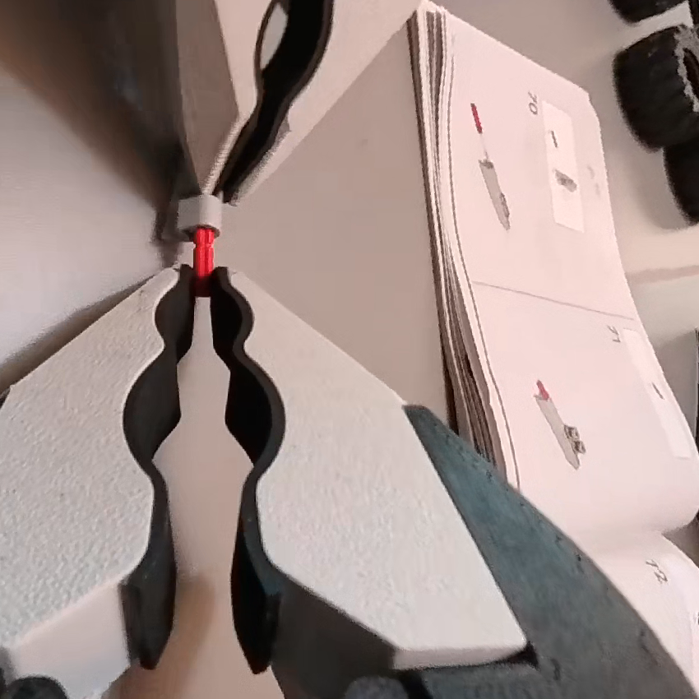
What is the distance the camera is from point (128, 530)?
72 millimetres

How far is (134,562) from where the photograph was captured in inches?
2.70

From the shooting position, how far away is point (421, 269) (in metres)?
0.22

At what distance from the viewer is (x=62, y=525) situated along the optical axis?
71 mm

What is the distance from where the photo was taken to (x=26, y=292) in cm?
12.4

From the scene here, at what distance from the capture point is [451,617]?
0.07 meters

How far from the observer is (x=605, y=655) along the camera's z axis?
71 millimetres
